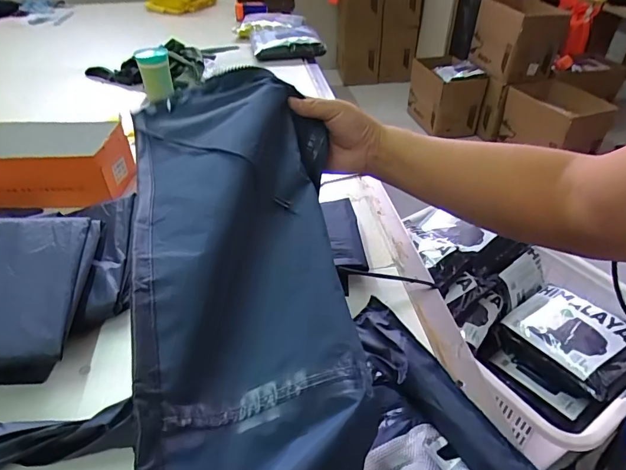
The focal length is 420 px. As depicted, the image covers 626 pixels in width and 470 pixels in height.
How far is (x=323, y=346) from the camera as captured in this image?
0.857ft

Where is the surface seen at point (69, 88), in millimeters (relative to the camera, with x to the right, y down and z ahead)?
(-798, -479, 1391)

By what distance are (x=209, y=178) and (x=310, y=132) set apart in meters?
0.170

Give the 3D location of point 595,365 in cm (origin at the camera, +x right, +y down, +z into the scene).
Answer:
(75.9, 34.9, 113.3)

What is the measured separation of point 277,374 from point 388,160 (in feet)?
0.975

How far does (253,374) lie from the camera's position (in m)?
0.247

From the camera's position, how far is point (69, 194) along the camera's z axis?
0.820m

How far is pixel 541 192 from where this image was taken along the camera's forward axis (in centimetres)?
41.2

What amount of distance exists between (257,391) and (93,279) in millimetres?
485

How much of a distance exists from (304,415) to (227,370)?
50 millimetres

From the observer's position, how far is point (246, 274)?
0.911 ft

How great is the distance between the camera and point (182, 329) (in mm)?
233

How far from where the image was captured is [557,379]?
4.305 ft

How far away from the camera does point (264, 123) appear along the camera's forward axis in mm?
380

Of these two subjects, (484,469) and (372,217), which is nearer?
(484,469)

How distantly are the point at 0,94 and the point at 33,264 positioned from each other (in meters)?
1.179

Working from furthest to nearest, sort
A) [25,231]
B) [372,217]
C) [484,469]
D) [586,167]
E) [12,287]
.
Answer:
[372,217], [25,231], [12,287], [484,469], [586,167]

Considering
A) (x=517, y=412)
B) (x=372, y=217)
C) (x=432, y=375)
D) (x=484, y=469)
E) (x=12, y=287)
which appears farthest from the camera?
(x=517, y=412)

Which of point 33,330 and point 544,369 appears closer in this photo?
point 33,330

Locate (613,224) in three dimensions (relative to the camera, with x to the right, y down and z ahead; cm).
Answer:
(24.7, -0.9, 34.6)

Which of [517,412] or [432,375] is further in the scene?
[517,412]

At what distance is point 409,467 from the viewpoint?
44.8 cm

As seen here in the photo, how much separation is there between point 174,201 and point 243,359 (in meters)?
0.123
